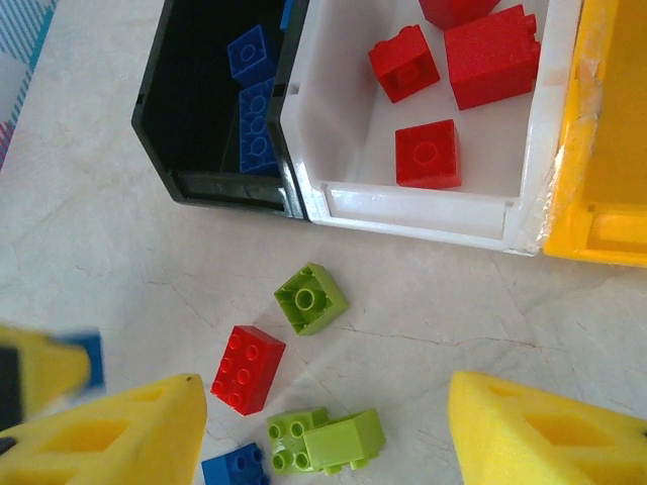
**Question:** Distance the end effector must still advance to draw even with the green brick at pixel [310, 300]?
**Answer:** 0.135 meters

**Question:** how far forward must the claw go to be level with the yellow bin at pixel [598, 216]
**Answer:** 0.073 meters

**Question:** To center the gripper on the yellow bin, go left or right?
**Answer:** right

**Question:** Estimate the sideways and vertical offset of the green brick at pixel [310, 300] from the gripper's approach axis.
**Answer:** 0.007 meters left, then 0.066 meters down

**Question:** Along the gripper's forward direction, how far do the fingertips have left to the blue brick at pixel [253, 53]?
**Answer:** 0.253 meters

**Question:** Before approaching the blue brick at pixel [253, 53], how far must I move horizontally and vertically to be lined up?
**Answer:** 0.051 meters left, then 0.070 meters up

